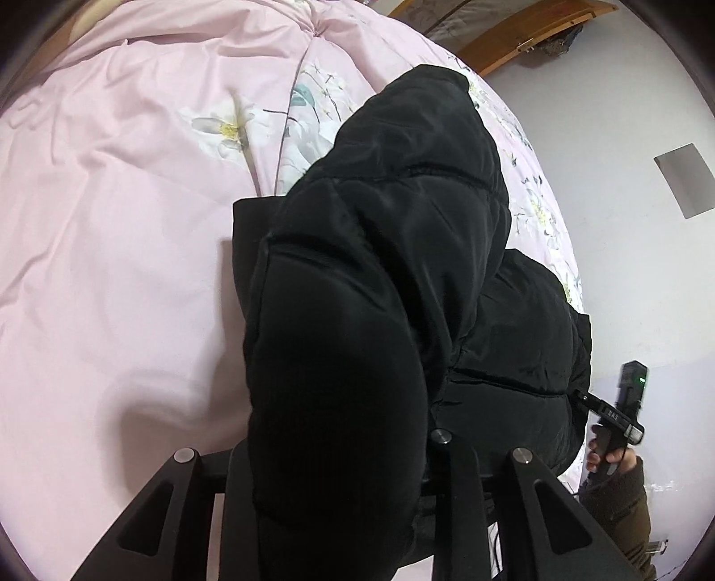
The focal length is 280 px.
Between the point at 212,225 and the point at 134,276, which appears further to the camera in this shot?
the point at 212,225

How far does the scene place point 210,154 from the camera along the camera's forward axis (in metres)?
0.16

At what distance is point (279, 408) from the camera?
6.5cm

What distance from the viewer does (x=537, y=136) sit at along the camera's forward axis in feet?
4.12

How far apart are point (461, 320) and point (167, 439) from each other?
0.17 m

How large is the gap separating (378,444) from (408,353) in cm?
2.7

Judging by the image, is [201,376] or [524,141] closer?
[201,376]

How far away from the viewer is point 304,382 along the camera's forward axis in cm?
6.7

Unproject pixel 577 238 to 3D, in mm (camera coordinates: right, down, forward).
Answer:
(1209, -399, 1089)

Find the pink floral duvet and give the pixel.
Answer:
[111,233]

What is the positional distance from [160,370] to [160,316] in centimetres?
3.2

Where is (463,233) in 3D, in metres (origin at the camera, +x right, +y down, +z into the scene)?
(0.049, -0.035, 0.113)

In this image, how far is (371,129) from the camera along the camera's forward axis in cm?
10.7

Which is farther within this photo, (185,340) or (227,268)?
(227,268)

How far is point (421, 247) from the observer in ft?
0.33

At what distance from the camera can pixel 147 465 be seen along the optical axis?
4.29 inches

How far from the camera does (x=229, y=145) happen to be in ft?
0.56

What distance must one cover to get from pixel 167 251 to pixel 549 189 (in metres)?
0.87
